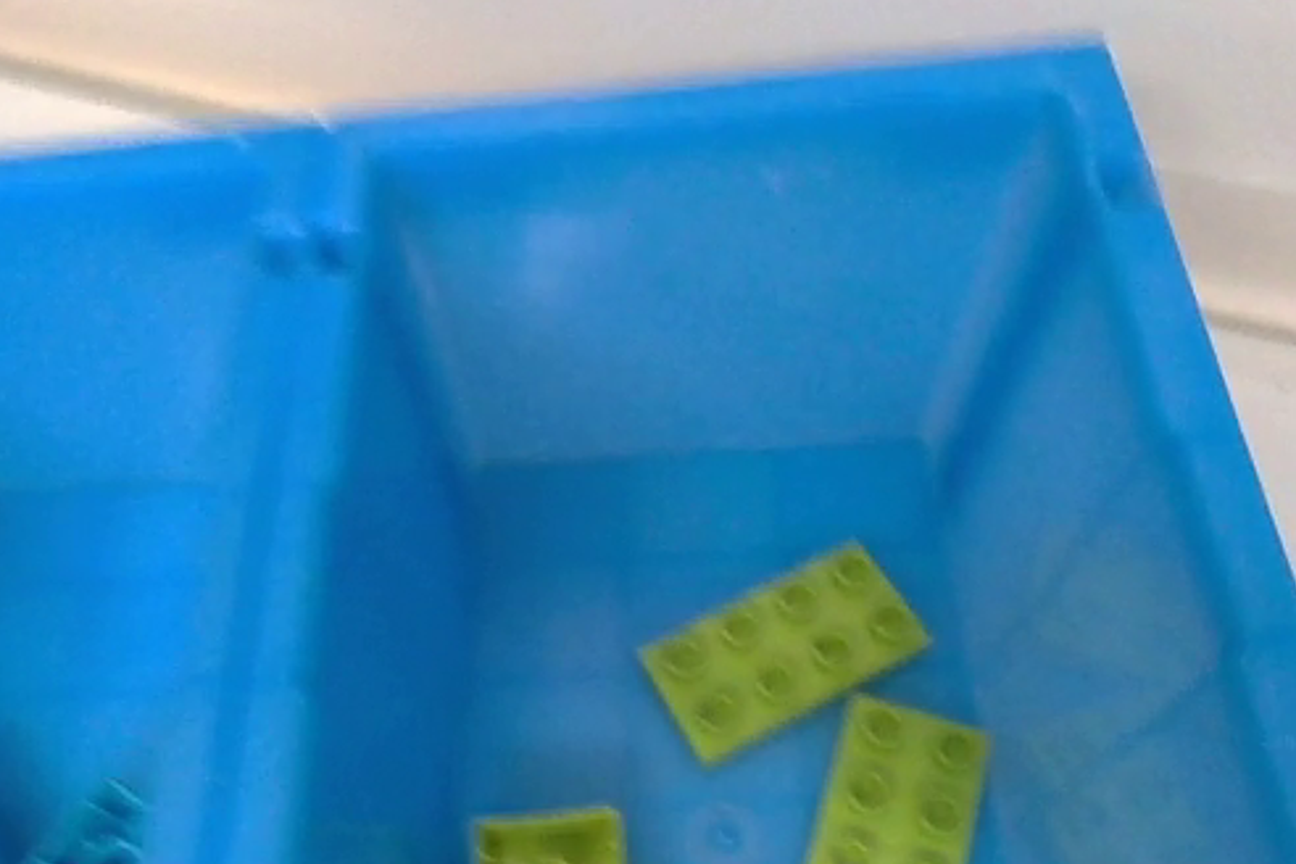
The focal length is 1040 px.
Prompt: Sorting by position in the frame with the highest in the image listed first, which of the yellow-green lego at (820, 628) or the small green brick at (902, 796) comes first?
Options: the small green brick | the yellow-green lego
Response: the yellow-green lego

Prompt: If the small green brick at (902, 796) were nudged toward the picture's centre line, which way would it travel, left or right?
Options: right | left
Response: left

